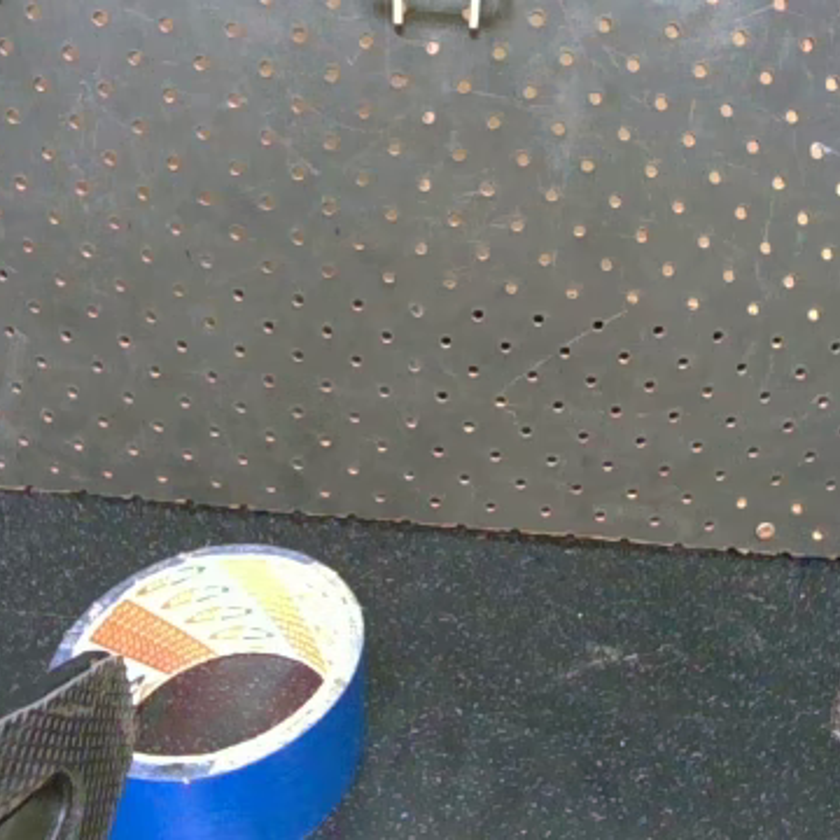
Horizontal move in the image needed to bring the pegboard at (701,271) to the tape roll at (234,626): left.
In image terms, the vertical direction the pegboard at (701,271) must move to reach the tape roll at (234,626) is down.
